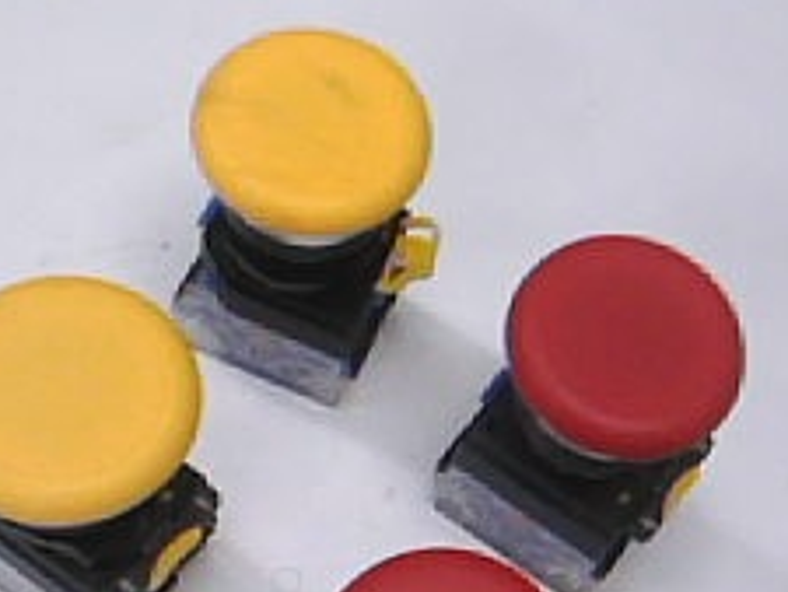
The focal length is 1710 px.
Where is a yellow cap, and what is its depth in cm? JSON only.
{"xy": [64, 380], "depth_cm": 24.2}
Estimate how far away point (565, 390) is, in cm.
25.7
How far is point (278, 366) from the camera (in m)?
0.319
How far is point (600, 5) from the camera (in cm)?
38.3
